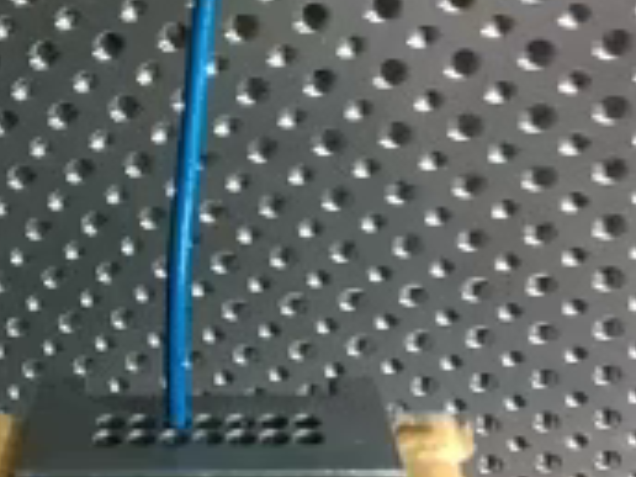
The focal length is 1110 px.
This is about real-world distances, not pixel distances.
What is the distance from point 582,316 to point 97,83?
0.564ft

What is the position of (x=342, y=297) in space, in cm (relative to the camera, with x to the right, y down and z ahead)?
(0.8, 2.0, 37.4)

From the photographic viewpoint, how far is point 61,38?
0.325m

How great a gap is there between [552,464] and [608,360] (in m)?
0.052

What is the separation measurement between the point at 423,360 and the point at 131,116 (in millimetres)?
131

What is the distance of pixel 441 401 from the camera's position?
397mm

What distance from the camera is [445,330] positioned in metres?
0.378

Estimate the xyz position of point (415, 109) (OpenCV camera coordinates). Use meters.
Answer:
(0.028, -0.038, 0.334)

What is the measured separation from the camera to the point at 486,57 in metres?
0.324

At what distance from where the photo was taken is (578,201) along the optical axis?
0.352 m

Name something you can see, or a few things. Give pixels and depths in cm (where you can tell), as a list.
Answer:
- perforated table (608, 194): 34.6 cm
- blue cable (197, 101)

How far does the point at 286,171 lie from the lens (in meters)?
0.347

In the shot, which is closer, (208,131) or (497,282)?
(208,131)

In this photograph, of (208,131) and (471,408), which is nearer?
(208,131)

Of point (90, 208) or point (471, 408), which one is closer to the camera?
point (90, 208)

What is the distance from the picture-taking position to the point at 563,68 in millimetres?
325

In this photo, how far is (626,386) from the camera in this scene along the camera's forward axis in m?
0.387

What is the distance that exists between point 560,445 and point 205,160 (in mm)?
165
